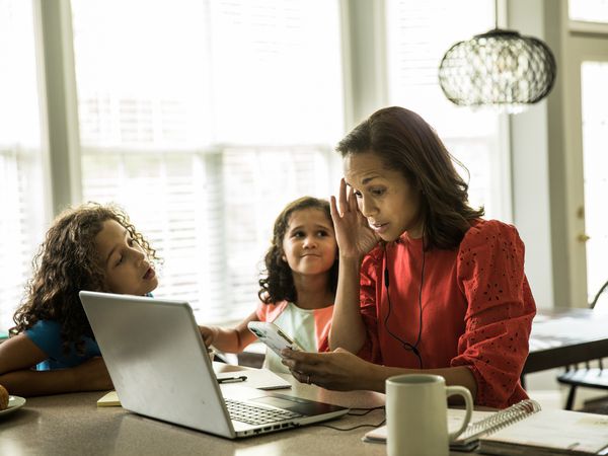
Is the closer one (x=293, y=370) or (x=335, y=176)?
(x=293, y=370)

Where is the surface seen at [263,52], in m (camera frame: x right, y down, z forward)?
(-0.20, -0.88, 4.20)

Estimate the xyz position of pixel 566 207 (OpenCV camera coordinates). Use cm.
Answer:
(149, -12, 476)

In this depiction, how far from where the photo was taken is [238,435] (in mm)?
1472

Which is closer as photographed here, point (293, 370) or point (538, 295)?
point (293, 370)

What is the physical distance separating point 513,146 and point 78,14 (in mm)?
2467

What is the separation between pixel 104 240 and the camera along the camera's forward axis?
2.16 m

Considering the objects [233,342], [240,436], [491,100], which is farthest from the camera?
[491,100]

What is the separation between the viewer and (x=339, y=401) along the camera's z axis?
1.74 metres

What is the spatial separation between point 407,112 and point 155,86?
2.21 meters

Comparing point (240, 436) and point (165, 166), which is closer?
point (240, 436)

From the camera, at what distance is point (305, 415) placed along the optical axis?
158cm

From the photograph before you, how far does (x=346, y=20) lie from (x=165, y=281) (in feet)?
5.51

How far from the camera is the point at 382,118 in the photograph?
1.92 meters

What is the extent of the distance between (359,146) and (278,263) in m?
1.00

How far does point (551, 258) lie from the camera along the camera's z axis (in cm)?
468

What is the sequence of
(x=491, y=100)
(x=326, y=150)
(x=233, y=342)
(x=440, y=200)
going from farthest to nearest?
(x=326, y=150), (x=491, y=100), (x=233, y=342), (x=440, y=200)

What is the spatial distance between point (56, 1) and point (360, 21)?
1.64m

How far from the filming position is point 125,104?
12.5 ft

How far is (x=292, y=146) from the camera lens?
14.2ft

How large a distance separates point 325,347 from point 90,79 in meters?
1.98

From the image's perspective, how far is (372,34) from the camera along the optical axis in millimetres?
4453

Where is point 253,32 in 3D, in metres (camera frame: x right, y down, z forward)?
(-0.25, -0.97, 4.17)
